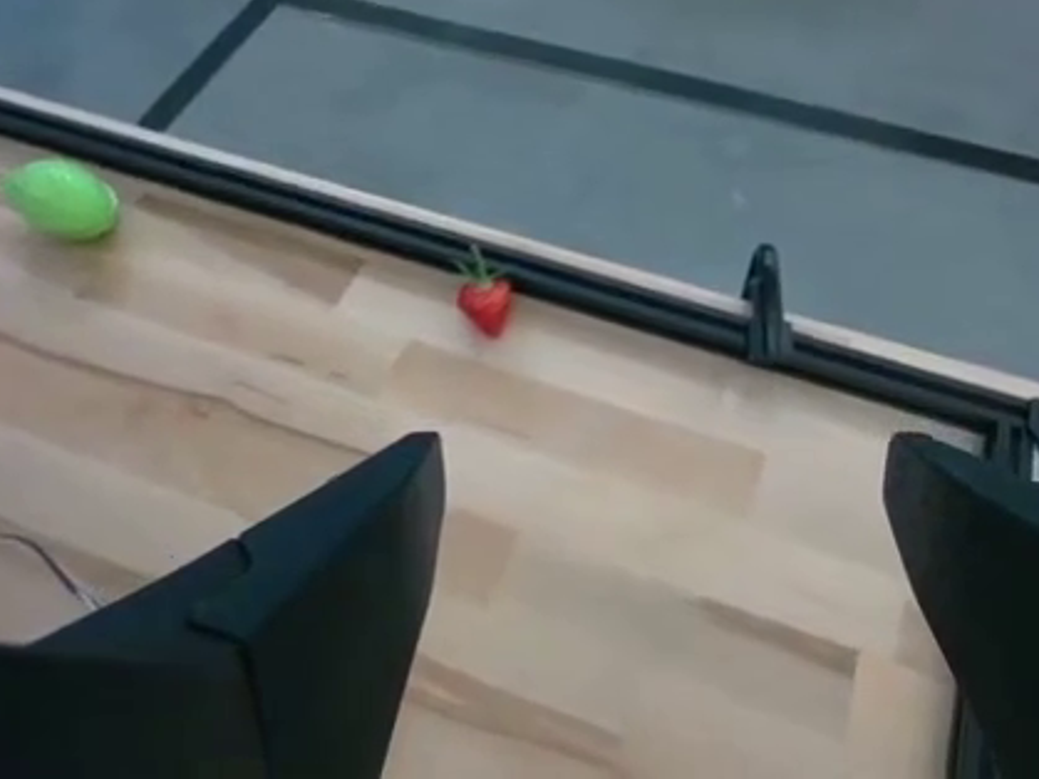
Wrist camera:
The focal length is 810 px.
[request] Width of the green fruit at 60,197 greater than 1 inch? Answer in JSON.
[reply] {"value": true}
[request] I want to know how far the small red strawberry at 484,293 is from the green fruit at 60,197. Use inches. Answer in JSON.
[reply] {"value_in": 10.7}
